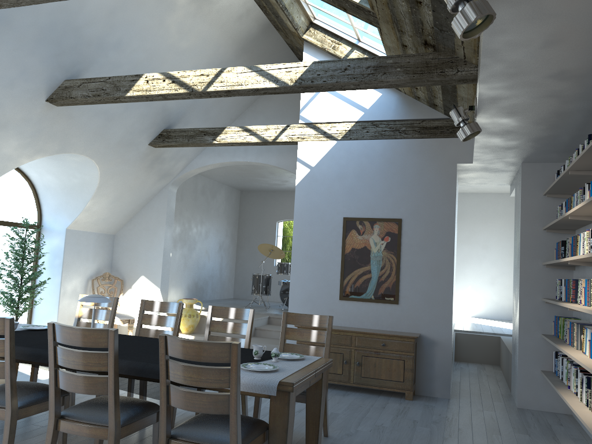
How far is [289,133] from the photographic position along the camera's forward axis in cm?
692

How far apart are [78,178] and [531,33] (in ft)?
21.6

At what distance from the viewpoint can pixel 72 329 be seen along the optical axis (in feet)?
9.44

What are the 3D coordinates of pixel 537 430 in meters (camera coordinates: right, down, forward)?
(2.29, 1.98, 4.85)

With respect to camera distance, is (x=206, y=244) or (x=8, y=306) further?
(x=206, y=244)

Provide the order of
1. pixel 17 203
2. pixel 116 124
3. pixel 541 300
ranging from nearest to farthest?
pixel 541 300 < pixel 116 124 < pixel 17 203

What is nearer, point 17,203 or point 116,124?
point 116,124

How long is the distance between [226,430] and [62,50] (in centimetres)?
440

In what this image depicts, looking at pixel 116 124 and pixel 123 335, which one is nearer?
pixel 123 335

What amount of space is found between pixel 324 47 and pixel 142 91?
260 centimetres

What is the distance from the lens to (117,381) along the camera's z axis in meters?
2.86

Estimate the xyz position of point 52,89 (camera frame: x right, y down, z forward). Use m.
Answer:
(-2.69, -1.47, 5.67)

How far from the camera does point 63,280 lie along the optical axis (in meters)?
7.97

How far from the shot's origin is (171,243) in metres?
9.01

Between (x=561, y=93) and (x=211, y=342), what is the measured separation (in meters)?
3.02

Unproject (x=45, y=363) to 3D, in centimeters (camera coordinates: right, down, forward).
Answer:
(-168, 95, 345)

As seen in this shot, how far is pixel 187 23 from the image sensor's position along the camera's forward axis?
6162 millimetres

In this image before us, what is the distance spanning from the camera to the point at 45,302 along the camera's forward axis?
7.98 m

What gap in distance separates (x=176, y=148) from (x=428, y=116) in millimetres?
3981

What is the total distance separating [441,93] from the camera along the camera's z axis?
18.3 ft

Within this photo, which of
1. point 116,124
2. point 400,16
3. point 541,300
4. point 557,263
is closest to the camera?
point 400,16

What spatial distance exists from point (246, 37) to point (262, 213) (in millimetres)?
7191

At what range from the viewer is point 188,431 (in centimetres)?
278
